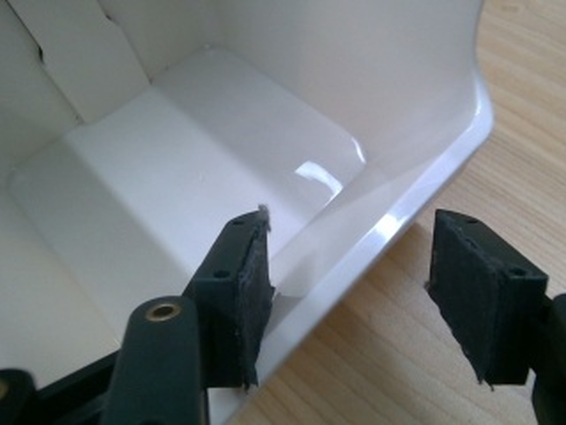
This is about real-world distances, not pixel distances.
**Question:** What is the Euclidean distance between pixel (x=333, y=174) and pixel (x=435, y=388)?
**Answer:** 9.8 cm

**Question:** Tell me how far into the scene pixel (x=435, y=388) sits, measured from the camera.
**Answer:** 12.8 cm

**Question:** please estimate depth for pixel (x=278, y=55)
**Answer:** 19.5 cm

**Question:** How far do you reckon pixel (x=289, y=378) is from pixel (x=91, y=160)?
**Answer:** 14.2 cm

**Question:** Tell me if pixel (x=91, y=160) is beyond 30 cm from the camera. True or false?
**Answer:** false

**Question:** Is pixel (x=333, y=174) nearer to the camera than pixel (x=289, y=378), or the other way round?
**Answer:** pixel (x=289, y=378)

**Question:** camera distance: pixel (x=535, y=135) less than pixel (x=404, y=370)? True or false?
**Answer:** false

